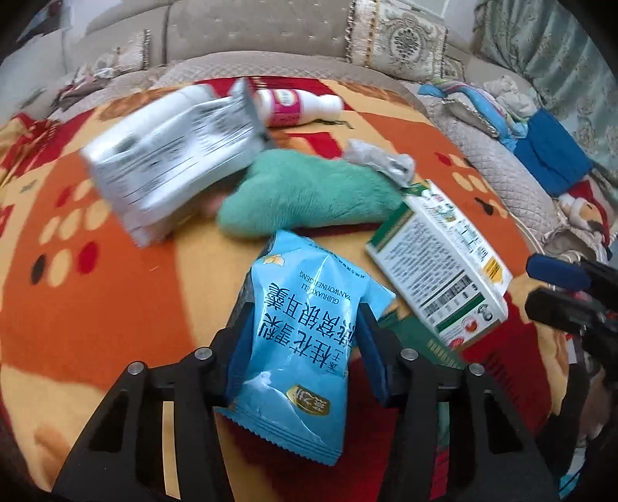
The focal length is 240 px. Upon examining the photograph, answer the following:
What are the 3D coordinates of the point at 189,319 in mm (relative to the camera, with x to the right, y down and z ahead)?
(-73, 42, 133)

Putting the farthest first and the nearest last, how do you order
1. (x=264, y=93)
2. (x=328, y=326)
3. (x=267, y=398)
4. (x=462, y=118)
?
(x=462, y=118) → (x=264, y=93) → (x=328, y=326) → (x=267, y=398)

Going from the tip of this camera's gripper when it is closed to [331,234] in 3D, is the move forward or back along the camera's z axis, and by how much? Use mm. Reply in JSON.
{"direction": "forward", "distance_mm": 51}

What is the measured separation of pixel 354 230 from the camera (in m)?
0.188

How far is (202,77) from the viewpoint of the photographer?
718 mm

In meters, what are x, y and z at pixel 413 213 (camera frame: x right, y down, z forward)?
(0.070, -0.025, 0.141)

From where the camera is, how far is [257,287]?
11.2cm

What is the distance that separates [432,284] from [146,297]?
18.8cm

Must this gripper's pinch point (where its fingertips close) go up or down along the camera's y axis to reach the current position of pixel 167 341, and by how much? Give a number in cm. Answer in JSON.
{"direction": "down", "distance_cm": 2.0}

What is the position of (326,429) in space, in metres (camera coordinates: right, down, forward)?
(0.009, 0.078, 0.083)

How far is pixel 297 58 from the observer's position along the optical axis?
0.915 metres

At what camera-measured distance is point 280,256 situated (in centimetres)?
12.4

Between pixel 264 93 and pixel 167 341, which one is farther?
pixel 264 93

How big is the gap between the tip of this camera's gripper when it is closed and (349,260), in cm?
6.1

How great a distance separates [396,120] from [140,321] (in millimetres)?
438

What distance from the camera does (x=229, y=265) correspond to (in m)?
0.158

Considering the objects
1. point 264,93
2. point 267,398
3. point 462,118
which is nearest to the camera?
point 267,398

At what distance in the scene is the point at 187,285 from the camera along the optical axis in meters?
0.145

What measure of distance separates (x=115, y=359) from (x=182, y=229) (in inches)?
4.36

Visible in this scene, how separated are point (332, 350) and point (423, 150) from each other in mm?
320

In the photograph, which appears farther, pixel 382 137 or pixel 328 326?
pixel 382 137

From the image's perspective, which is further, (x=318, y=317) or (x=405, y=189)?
(x=405, y=189)

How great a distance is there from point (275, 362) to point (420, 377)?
61 mm

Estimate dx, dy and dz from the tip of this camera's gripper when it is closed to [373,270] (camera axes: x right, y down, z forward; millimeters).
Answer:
(50, -21, 40)

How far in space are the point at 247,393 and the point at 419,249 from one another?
0.127 metres

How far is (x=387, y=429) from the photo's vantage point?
10.9cm

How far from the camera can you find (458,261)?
12.1cm
